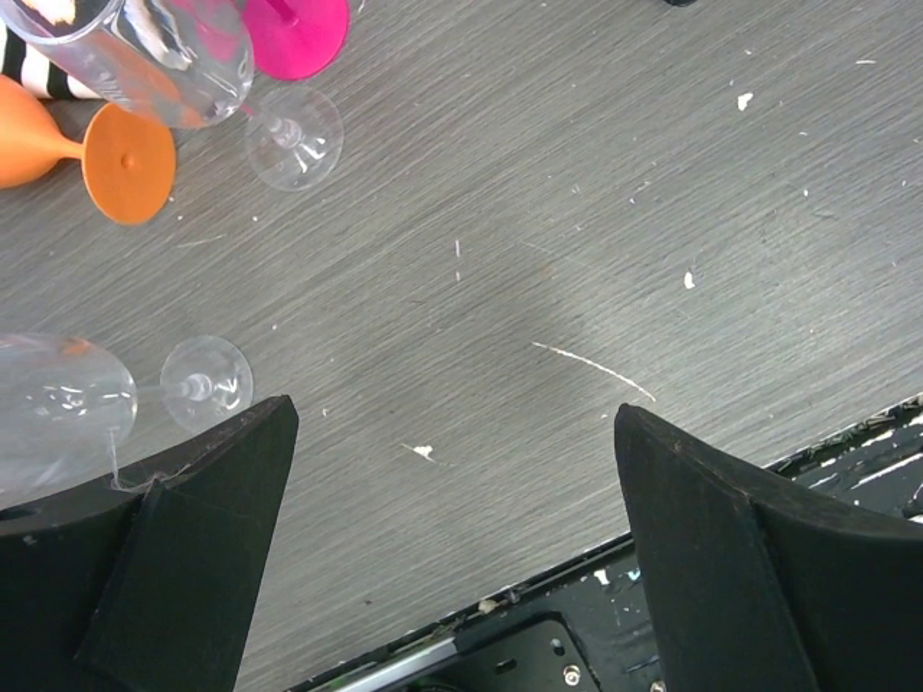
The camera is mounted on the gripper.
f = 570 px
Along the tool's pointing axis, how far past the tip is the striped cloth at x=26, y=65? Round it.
Looks like 31 centimeters.
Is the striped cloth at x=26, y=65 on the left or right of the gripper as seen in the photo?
Confirmed: left.
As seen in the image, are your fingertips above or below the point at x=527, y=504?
The fingertips appear above the point at x=527, y=504 in the image.
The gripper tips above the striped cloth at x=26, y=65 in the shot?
No.
